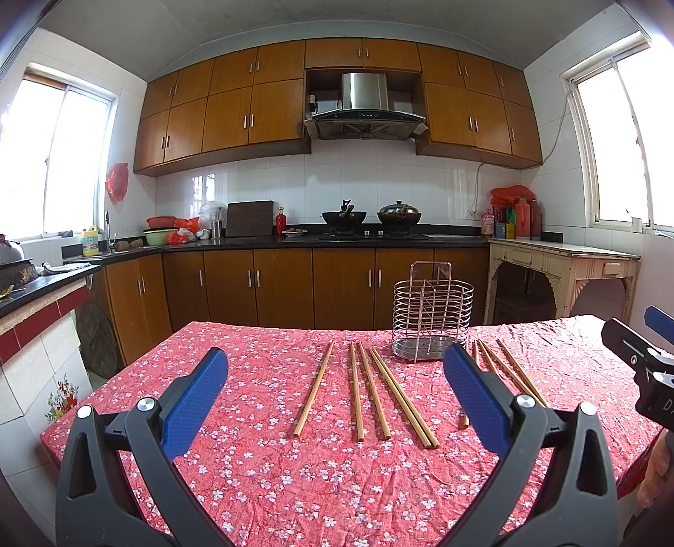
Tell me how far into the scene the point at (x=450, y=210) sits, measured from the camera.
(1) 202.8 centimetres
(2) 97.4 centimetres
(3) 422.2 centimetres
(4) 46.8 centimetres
1
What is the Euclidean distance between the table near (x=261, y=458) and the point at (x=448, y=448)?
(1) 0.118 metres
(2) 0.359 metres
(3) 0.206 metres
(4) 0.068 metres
3
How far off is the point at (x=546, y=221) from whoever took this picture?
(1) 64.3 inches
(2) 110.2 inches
1
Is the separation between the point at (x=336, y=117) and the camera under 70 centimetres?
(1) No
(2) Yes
1
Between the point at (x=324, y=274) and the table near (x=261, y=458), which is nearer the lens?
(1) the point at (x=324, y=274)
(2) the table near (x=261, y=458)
2
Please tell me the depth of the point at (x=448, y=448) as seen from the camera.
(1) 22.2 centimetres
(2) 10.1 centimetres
1
